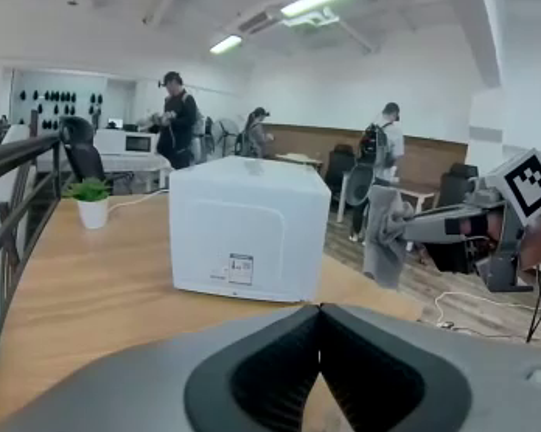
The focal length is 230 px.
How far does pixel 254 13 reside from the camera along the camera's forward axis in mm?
3307

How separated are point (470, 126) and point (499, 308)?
6.866 ft

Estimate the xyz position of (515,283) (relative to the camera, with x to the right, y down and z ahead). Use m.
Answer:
(0.275, 0.091, 0.181)

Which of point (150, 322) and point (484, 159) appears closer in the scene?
point (150, 322)

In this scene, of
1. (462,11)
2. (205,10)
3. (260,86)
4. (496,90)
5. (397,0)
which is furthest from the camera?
(260,86)

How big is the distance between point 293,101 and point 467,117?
3319 millimetres

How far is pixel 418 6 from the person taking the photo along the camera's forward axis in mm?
1963

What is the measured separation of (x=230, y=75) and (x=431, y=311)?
20.154 ft

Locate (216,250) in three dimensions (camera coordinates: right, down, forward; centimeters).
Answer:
(-10.5, 6.9, 47.0)

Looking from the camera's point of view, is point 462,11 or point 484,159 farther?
point 484,159

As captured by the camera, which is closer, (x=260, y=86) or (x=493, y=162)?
(x=493, y=162)

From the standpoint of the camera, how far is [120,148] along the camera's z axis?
2360 mm

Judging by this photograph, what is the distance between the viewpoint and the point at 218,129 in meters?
5.447

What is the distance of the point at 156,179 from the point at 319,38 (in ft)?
12.382

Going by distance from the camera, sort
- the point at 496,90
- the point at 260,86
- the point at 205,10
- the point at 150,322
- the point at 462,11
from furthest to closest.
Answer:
1. the point at 260,86
2. the point at 205,10
3. the point at 496,90
4. the point at 462,11
5. the point at 150,322

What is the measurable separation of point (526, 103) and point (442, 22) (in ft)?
5.485

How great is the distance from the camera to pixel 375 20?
8.552ft

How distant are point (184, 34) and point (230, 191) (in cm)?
640.2

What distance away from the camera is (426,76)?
2469mm

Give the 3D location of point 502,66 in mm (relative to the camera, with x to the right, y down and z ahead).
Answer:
(2460, -1594, 1444)

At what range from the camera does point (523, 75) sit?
1.453 m

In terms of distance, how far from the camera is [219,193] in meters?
0.433

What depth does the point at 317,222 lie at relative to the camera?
1.428ft
